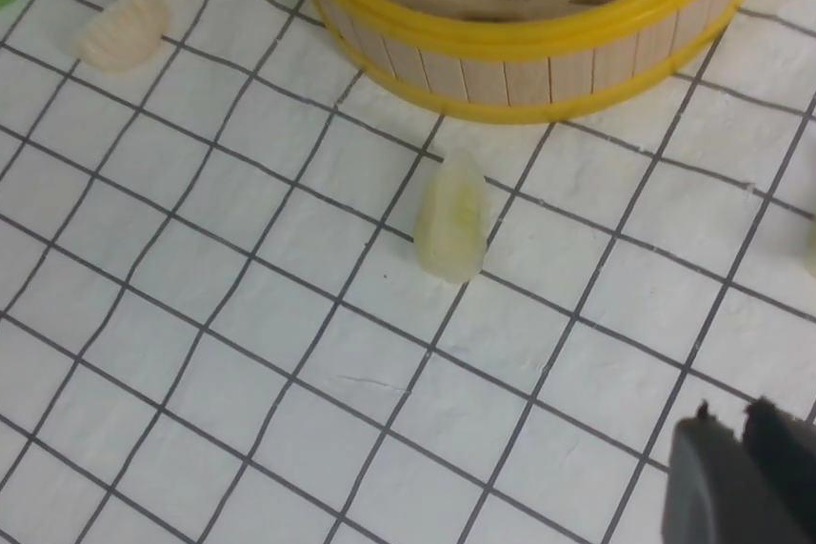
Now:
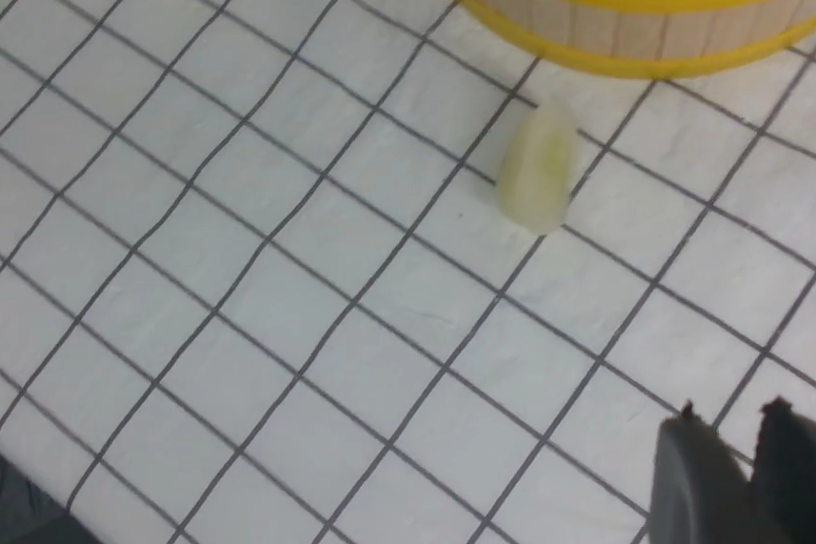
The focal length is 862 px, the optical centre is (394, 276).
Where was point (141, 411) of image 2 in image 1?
[99, 520]
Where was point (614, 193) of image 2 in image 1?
[527, 235]
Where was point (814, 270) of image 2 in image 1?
[722, 282]
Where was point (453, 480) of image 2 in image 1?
[407, 539]
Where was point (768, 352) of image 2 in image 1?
[689, 368]
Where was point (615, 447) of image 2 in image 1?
[557, 484]
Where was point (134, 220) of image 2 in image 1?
[76, 329]
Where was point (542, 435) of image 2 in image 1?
[486, 484]
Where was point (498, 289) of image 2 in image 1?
[428, 343]
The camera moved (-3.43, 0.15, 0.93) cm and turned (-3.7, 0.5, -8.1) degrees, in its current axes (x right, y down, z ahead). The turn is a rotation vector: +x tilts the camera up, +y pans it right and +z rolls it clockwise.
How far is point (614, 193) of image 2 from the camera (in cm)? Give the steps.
Match in image 1: (527, 235)
Lens distortion: small
Corrected for the turn = (527, 235) rotated by (3.7, -0.5, 8.1) degrees = (528, 198)
Parallax in x = 528 - 614 = -86 px
Pixels from centre = 528 - 394 = 134 px
Depth = (focal length × move right - pixels from centre × move ahead) / parallax = (862 × (-3.43) - 134 × 0.93) / (-86) = (-2956.66 - 124.62) / (-86) = -3081.28 / (-86) = 35.8 cm
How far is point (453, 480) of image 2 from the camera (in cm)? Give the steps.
Match in image 1: (407, 539)
Lens distortion: small
Corrected for the turn = (407, 539) rotated by (3.7, -0.5, 8.1) degrees = (367, 478)
Parallax in x = 367 - 453 = -86 px
Pixels from centre = 367 - 394 = -27 px
Depth = (focal length × move right - pixels from centre × move ahead) / parallax = (862 × (-3.43) - (-27) × 0.93) / (-86) = (-2956.66 - (-25.11)) / (-86) = -2931.55 / (-86) = 34.1 cm
